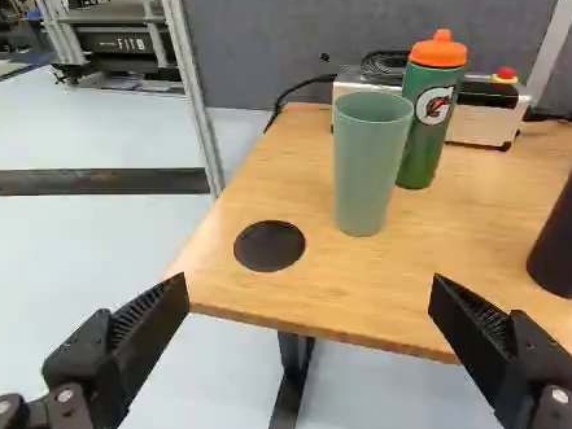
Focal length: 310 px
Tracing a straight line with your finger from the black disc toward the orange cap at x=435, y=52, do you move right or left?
right
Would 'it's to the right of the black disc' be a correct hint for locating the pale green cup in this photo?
yes
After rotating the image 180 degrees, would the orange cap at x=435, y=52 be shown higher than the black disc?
no
